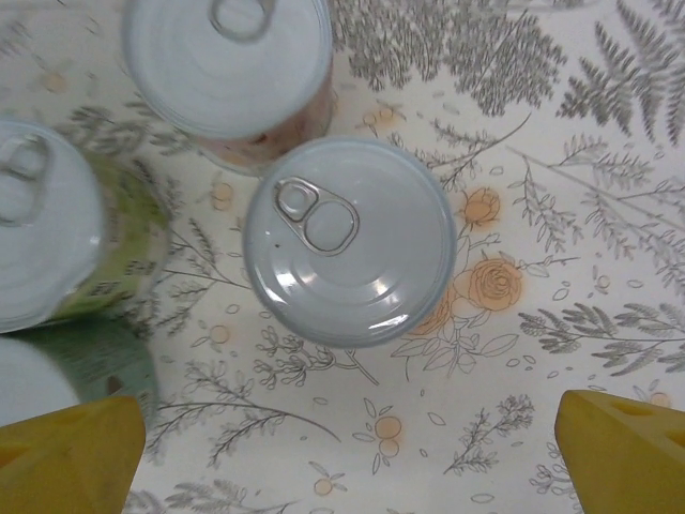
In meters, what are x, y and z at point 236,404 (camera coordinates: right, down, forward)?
(-0.053, 0.071, 0.201)

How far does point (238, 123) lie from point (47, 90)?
0.419 ft

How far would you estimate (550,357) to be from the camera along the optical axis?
20.9 cm

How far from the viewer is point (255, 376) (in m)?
0.202

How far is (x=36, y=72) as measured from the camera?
204mm

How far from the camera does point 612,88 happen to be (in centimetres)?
21.6

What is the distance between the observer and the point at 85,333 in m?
0.171

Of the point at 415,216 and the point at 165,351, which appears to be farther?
the point at 165,351

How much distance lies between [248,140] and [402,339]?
4.62 inches

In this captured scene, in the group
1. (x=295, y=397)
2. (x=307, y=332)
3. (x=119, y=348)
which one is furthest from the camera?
(x=295, y=397)

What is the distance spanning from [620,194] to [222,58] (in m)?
0.201

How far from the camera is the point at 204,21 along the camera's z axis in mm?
148

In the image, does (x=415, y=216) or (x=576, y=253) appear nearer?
(x=415, y=216)

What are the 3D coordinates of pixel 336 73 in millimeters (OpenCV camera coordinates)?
(-5, -92, 210)

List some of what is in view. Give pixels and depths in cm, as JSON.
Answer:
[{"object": "white pull-tab can", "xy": [348, 238], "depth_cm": 14.6}, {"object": "pink-labelled can", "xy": [230, 64], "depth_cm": 14.8}, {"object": "green-labelled can", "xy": [49, 236], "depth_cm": 14.2}]

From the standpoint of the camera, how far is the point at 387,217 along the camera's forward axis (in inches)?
5.81

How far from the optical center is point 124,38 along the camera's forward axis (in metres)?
0.147

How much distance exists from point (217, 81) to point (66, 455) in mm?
123
